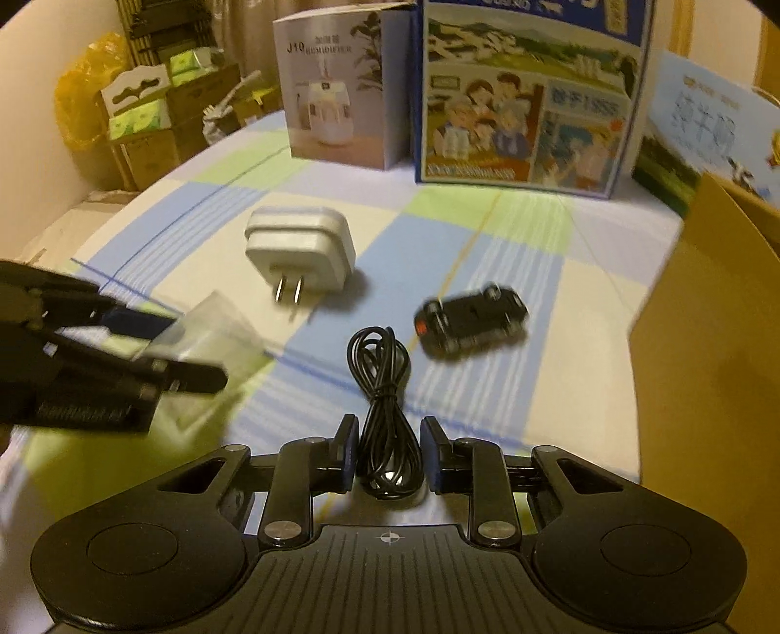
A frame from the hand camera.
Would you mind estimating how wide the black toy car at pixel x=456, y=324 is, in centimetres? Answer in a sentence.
Edge to edge, the black toy car at pixel x=456, y=324 spans 3.1 centimetres.
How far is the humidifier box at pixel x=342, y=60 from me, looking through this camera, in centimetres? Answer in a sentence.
Along the camera's viewing axis, the humidifier box at pixel x=342, y=60 is 27.9 centimetres out.
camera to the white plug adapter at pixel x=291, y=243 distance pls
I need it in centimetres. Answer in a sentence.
Seen from the camera, the white plug adapter at pixel x=291, y=243 lies at a depth of 19.6 centimetres.
